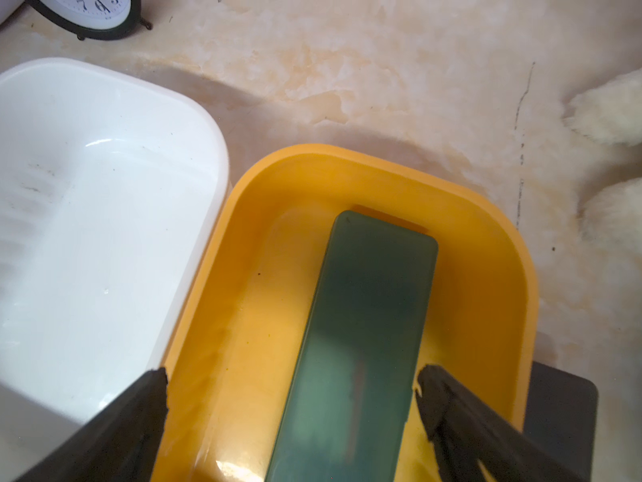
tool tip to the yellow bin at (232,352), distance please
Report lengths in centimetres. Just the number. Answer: 10.6
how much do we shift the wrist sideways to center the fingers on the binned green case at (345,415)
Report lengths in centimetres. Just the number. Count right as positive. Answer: 3.1
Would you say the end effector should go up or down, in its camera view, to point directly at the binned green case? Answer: down
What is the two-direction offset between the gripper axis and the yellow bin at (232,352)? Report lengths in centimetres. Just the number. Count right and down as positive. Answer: [-4.2, 6.5]
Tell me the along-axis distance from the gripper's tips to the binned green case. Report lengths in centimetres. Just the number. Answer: 3.6
